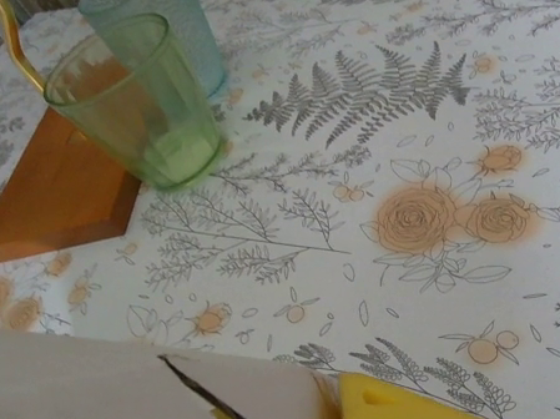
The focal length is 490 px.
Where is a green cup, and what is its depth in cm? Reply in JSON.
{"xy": [132, 92], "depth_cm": 26.2}
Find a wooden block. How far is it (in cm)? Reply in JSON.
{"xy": [66, 197], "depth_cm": 33.9}
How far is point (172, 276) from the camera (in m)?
0.286
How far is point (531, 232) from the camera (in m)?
0.226
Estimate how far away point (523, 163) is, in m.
0.251
